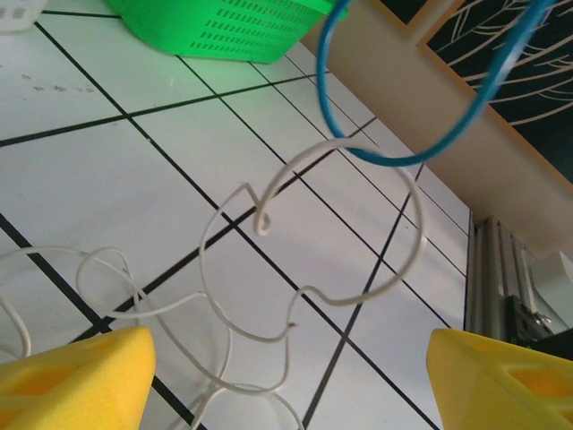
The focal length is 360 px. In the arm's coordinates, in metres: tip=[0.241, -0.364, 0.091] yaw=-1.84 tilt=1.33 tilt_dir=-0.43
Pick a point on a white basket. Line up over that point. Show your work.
White basket: pixel (19, 13)
Going straight down, the gripper lands at: (174, 426)
Offset right in the picture: about -0.147 m
Offset up in the picture: about 0.177 m
Picture right, in the arm's axes = (cos(yaw), sin(yaw)) = (cos(-1.84), sin(-1.84)) = (-0.266, -0.964)
Picture up, in the arm's axes = (-sin(yaw), cos(yaw)) = (0.964, -0.266)
Move = offset right * picture right + offset up * picture up = -0.147 * (-0.266, -0.964) + 0.177 * (0.964, -0.266) = (0.210, 0.095) m
New position = tip + move = (0.241, -0.364) + (0.210, 0.095) = (0.451, -0.269) m
Distance to move = sqrt(0.210^2 + 0.095^2) = 0.230 m
Lined up before the move (within 0.02 m)? 0.230 >= 0.02, so no
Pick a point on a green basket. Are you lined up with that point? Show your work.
Green basket: pixel (249, 30)
Going straight down, the gripper lands at: (174, 426)
Offset right in the picture: about -0.026 m (as if seen from straight overhead; perspective puts the point's pixel right of the landing spot)
Offset up in the picture: about 0.305 m
Picture right, in the arm's axes = (cos(yaw), sin(yaw)) = (cos(-1.84), sin(-1.84)) = (-0.266, -0.964)
Picture up, in the arm's axes = (-sin(yaw), cos(yaw)) = (0.964, -0.266)
Move = offset right * picture right + offset up * picture up = -0.026 * (-0.266, -0.964) + 0.305 * (0.964, -0.266) = (0.301, -0.056) m
New position = tip + move = (0.241, -0.364) + (0.301, -0.056) = (0.542, -0.420) m
Distance to move = sqrt(0.301^2 + (-0.056)^2) = 0.306 m
Lined up (within 0.02 m)? 0.306 >= 0.02, so no
